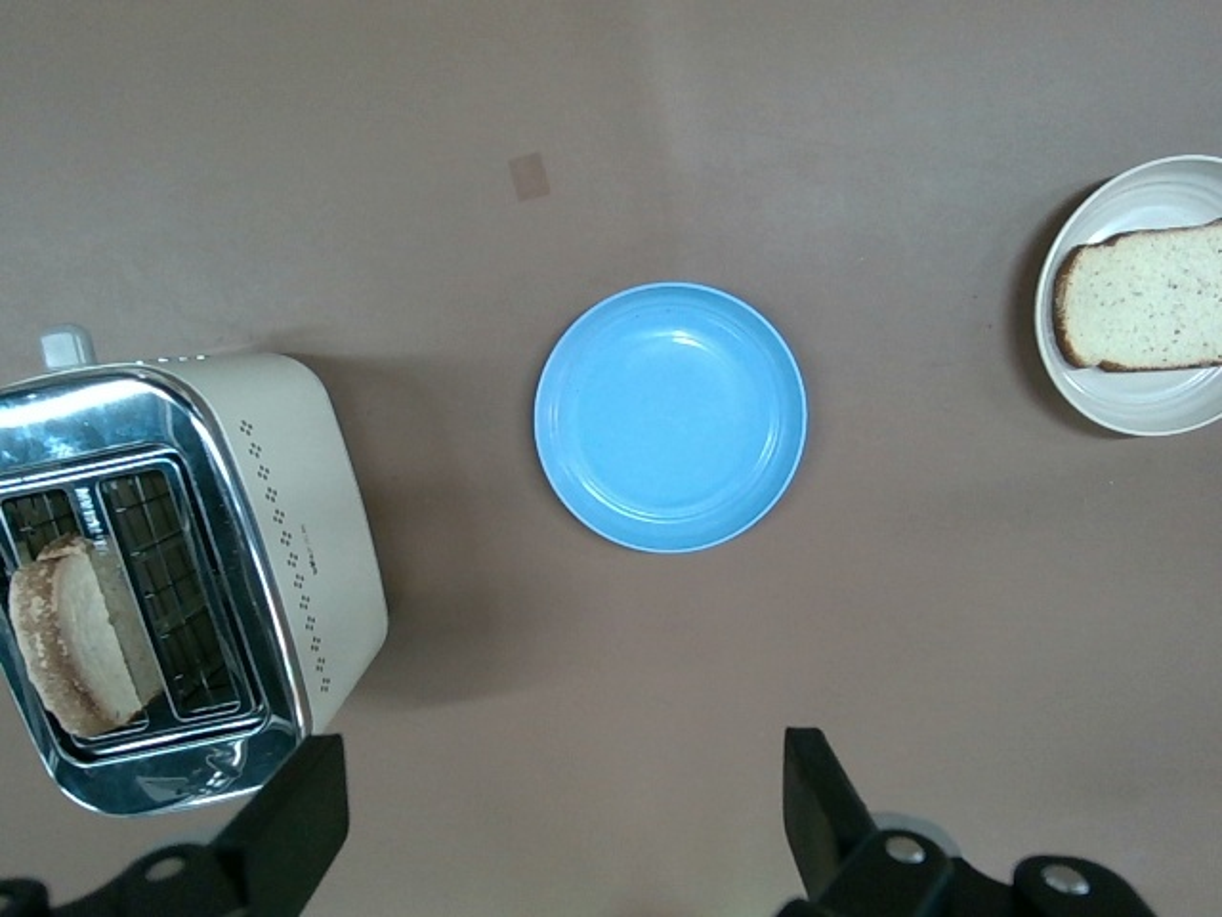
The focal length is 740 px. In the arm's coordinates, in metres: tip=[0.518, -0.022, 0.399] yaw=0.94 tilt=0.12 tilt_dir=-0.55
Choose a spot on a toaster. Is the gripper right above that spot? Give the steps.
Toaster: at (287, 516)
Where the gripper would land: (598, 442)
Gap right in the image ≈ -0.180 m
Gap up in the image ≈ -0.018 m
Image right, in the arm's axes = (cos(yaw), sin(yaw)) = (cos(0.94), sin(0.94)) = (0.590, 0.808)
Image up, in the arm's axes = (-sin(yaw), cos(yaw)) = (-0.808, 0.590)
Move = gap right · image right + gap up · image up = -0.180 · (0.590, 0.808) + (-0.018) · (-0.808, 0.590) = (-0.092, -0.156) m
Target = tip + move = (0.518, -0.022) + (-0.092, -0.156) = (0.426, -0.178) m
Length of the move = √((-0.092)² + (-0.156)²) = 0.181 m
Lined up (within 0.02 m)? 0.181 ≥ 0.02, so no
